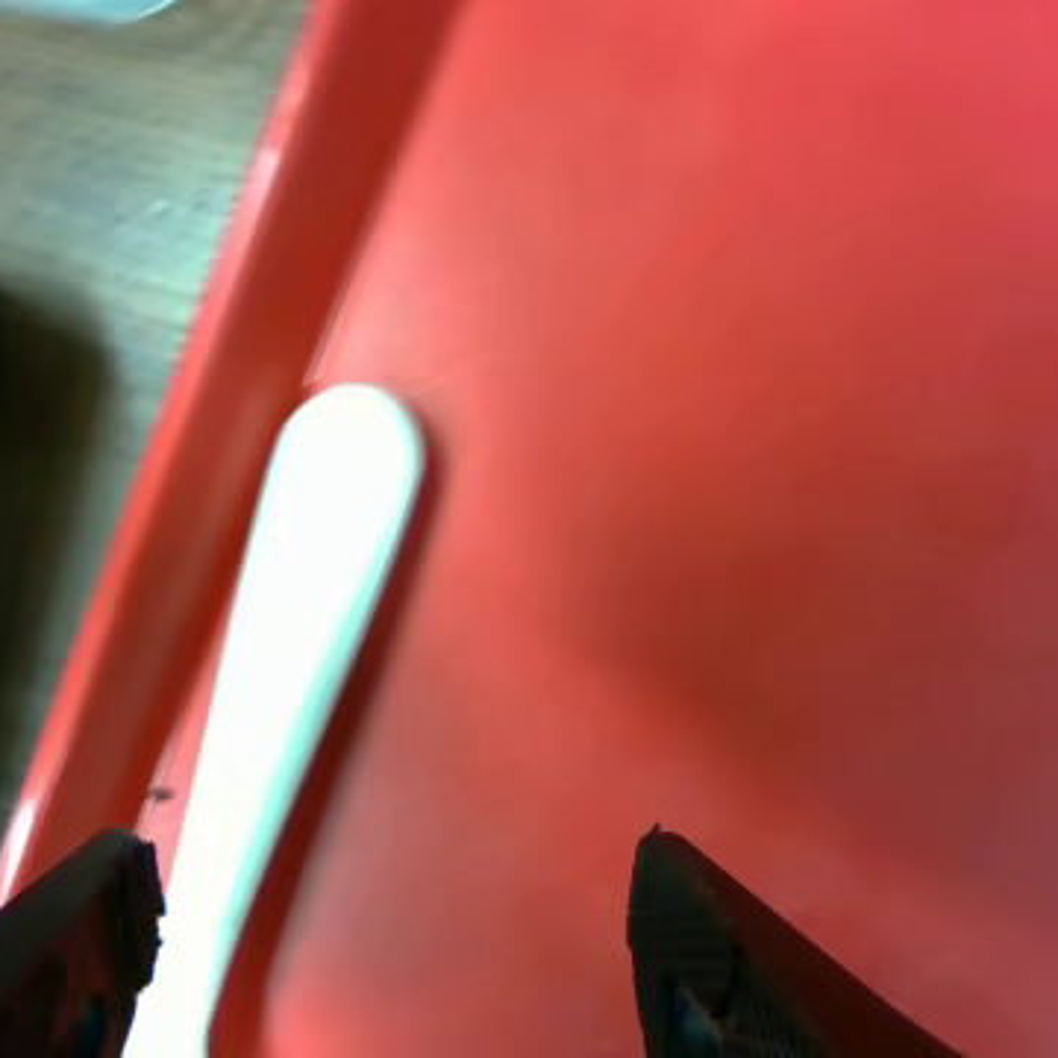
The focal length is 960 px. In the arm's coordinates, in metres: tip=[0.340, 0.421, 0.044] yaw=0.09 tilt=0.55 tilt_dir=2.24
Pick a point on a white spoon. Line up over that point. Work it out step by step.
White spoon: pixel (348, 454)
Spot straight below the gripper: (491, 769)
Error right in the picture ≈ -0.021 m
Error up in the picture ≈ 0.047 m
Picture right, in the arm's axes = (cos(yaw), sin(yaw)) = (cos(0.09), sin(0.09)) = (0.996, 0.090)
Picture up, in the arm's axes = (-sin(yaw), cos(yaw)) = (-0.090, 0.996)
Move = error right × picture right + error up × picture up = -0.021 × (0.996, 0.090) + 0.047 × (-0.090, 0.996) = (-0.025, 0.045) m
Goal = tip + move = (0.340, 0.421) + (-0.025, 0.045) = (0.315, 0.466) m
Distance to move = √((-0.025)² + 0.045²) = 0.051 m
Lined up to begin with (within 0.02 m)? 0.051 ≥ 0.02, so no
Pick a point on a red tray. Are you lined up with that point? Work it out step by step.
Red tray: pixel (830, 283)
Spot straight below the gripper: (491, 769)
Error right in the picture ≈ 0.046 m
Error up in the picture ≈ 0.068 m
Picture right, in the arm's axes = (cos(yaw), sin(yaw)) = (cos(0.09), sin(0.09)) = (0.996, 0.090)
Picture up, in the arm's axes = (-sin(yaw), cos(yaw)) = (-0.090, 0.996)
Move = error right × picture right + error up × picture up = 0.046 × (0.996, 0.090) + 0.068 × (-0.090, 0.996) = (0.040, 0.072) m
Goal = tip + move = (0.340, 0.421) + (0.040, 0.072) = (0.380, 0.493) m
Distance to move = √(0.040² + 0.072²) = 0.082 m
Lined up (within 0.02 m)? 0.082 ≥ 0.02, so no
